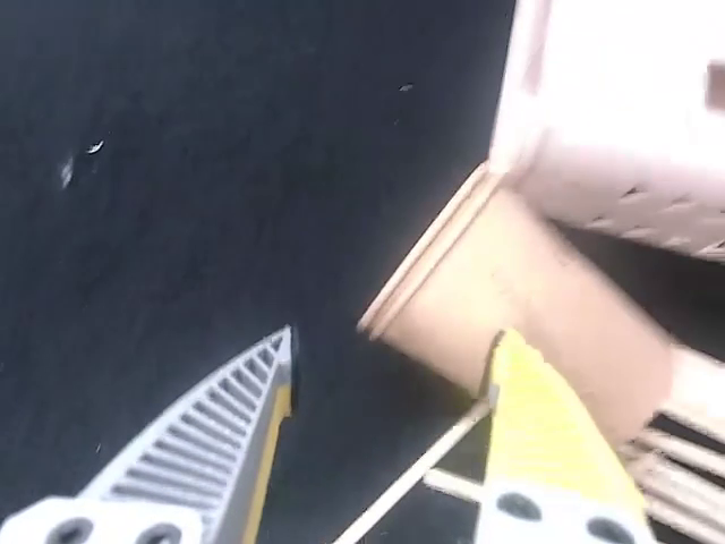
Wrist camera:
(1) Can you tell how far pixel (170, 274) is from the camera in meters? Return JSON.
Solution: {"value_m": 0.231}
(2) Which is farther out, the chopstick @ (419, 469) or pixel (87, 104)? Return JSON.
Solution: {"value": "pixel (87, 104)"}
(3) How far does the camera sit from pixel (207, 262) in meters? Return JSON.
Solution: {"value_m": 0.233}
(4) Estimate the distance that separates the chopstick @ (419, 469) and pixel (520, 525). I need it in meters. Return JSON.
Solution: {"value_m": 0.143}
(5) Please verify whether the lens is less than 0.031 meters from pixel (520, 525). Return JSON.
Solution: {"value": false}
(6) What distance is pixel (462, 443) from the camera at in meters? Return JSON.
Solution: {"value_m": 0.209}
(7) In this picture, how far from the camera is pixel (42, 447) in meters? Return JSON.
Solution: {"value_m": 0.211}
